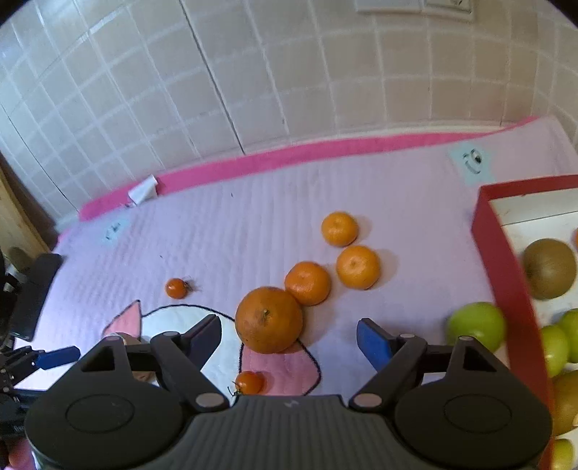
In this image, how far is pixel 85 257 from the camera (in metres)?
0.35

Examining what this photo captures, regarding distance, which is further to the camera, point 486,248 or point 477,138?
point 477,138

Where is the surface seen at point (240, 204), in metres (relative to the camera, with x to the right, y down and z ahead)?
(-0.069, -0.070, 0.353)

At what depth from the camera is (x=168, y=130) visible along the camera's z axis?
357 mm

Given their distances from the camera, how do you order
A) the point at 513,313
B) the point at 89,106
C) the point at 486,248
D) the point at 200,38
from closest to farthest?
the point at 513,313 → the point at 486,248 → the point at 200,38 → the point at 89,106

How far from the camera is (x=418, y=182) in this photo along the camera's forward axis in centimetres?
30.4

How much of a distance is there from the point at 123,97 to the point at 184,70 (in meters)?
0.11

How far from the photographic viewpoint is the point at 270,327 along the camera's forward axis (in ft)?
0.68

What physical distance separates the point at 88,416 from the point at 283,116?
0.39 meters

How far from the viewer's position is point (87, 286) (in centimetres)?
32.0

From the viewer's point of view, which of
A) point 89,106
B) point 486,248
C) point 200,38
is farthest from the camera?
point 89,106

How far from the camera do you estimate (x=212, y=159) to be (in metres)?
0.41

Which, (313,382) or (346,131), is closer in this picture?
(313,382)

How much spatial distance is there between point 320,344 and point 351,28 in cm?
36.3

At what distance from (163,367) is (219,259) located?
252 mm

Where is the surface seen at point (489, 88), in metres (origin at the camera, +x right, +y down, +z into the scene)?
(0.304, -0.258, 0.269)

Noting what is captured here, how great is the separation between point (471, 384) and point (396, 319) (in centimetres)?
18.1

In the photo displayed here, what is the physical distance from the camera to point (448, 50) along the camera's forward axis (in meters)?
0.24

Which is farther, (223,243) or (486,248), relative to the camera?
(223,243)

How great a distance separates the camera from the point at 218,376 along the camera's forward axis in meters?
0.23

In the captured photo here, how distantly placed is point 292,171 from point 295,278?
18.0 centimetres

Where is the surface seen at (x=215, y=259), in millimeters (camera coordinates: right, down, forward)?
(-91, 3, 314)

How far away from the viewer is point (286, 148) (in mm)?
371
